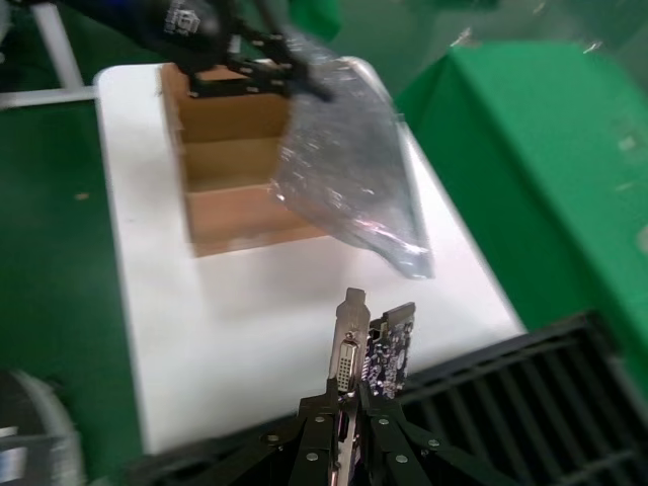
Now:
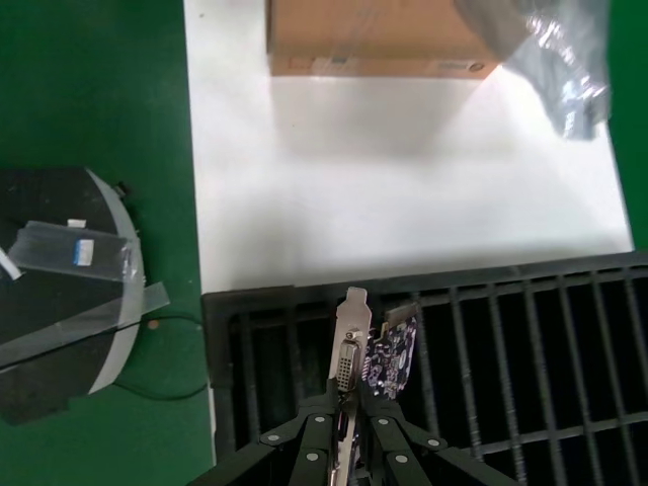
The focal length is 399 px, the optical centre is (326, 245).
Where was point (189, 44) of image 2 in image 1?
[123, 243]
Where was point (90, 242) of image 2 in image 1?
[21, 450]
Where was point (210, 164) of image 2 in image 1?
[149, 342]
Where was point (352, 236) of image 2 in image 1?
[288, 380]
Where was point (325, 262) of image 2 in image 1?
[267, 411]
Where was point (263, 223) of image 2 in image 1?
[205, 386]
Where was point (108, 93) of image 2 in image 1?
[40, 288]
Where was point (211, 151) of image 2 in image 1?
[149, 330]
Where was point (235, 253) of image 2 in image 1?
[181, 421]
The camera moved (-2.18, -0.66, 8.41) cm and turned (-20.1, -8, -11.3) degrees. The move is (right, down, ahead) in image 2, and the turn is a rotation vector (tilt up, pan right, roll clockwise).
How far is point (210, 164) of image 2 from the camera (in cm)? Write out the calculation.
In image 1: (149, 342)
Lens distortion: small
Without the rotation = (149, 342) rotated by (20.1, 8, 11.3) degrees = (212, 170)
Disparity in y = 170 - 164 = 6 px, too small to triangulate
Estimated depth ≈ 47.8 cm
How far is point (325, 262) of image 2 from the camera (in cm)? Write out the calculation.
In image 1: (267, 411)
Lens distortion: small
Without the rotation = (267, 411) rotated by (20.1, 8, 11.3) degrees = (310, 254)
Disparity in x = 310 - 325 = -15 px
Pixels from centre = 310 - 326 = -16 px
Depth = (focal length · move right - pixels from centre · move ahead) / disparity = (399 · (-2.18) - (-16) · 8.41) / (-15) = (-869.82 - (-134.56)) / (-15) = -735.26 / (-15) = 49.0 cm
